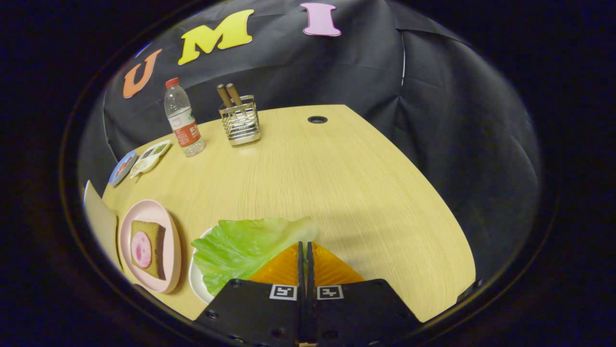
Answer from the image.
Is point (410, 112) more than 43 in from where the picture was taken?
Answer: no
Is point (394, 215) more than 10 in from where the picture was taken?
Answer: no
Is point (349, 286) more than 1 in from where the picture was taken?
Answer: yes
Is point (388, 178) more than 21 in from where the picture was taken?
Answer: no
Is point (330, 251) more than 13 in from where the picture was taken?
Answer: no
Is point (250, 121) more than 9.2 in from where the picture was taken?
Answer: yes
